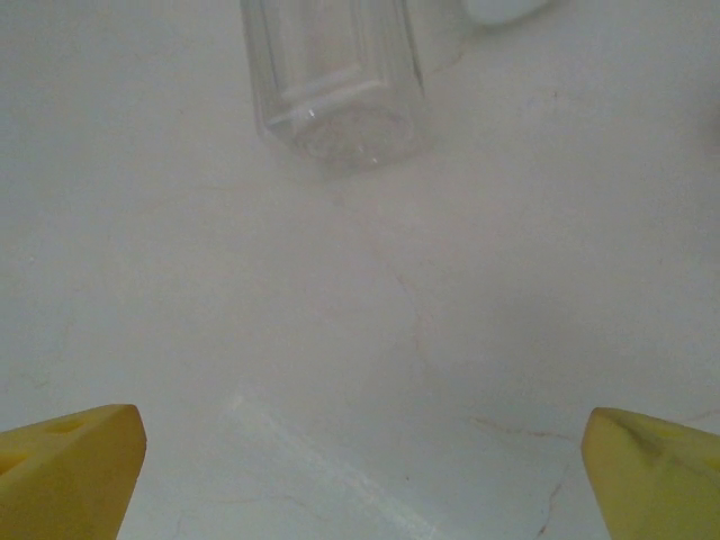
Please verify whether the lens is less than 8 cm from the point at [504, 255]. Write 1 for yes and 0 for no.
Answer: 0
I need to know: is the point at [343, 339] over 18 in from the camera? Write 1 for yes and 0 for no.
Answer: 0
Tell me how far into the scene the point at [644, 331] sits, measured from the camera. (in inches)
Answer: 6.1
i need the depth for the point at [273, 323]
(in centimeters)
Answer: 20.4
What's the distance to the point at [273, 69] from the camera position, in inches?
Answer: 6.0
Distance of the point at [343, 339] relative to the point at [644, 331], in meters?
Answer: 0.114
